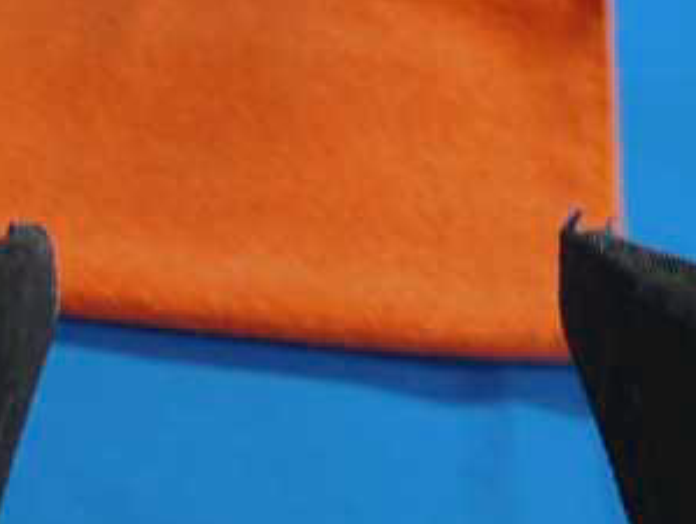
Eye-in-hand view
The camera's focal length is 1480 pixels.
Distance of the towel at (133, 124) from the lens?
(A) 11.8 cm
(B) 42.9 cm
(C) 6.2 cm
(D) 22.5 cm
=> B
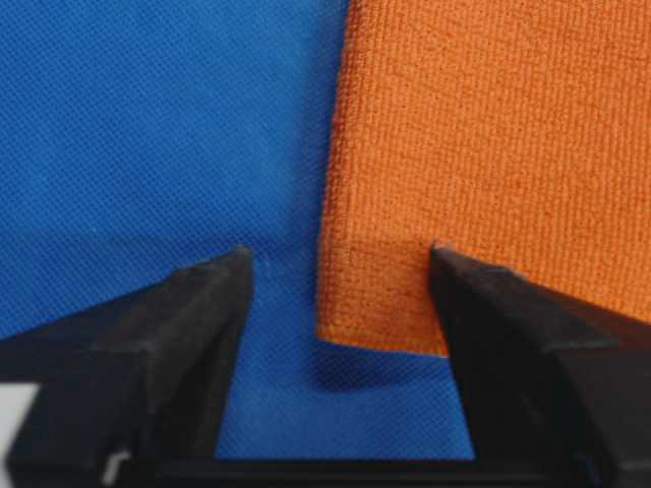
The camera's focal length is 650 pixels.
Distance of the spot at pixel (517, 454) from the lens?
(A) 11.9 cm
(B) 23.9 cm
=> A
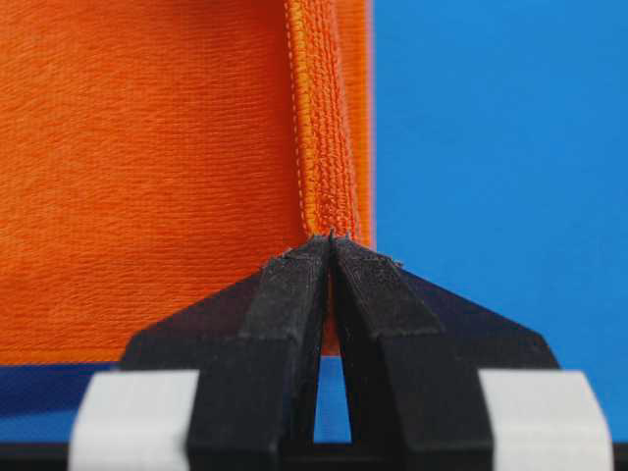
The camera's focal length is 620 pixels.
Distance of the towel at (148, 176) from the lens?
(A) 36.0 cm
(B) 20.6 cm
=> B
